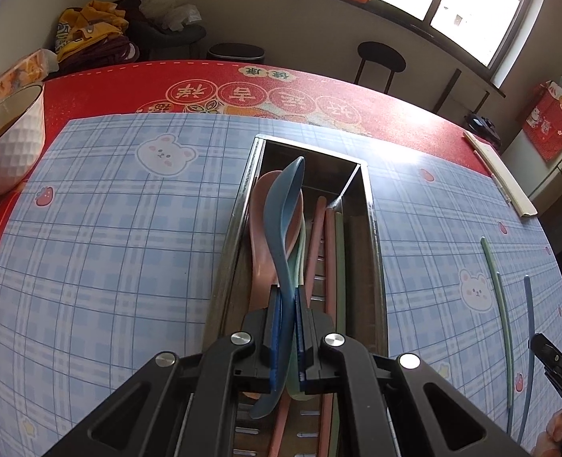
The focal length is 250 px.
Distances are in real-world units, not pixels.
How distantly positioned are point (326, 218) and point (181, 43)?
86.6 centimetres

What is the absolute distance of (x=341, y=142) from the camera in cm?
27.9

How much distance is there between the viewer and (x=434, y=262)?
207 millimetres

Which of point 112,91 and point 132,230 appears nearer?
point 132,230

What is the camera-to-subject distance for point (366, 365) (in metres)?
0.063

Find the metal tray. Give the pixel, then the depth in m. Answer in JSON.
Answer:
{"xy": [372, 219], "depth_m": 0.163}

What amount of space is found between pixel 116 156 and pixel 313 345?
24.1 cm

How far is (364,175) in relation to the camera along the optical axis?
0.189 m

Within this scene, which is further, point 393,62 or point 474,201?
point 393,62

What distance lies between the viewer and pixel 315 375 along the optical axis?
0.213 ft

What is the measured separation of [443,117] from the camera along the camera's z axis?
47.16 inches

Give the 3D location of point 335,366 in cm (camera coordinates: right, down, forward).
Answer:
(1.7, 4.4, 6.9)

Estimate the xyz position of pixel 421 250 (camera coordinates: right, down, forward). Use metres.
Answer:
(0.136, 0.021, 0.211)

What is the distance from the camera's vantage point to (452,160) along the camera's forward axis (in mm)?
349

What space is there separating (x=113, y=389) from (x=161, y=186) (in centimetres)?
16.2

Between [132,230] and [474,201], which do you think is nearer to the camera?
[132,230]

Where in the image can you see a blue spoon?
[284,219]

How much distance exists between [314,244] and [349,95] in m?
0.329

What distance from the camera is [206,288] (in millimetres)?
153
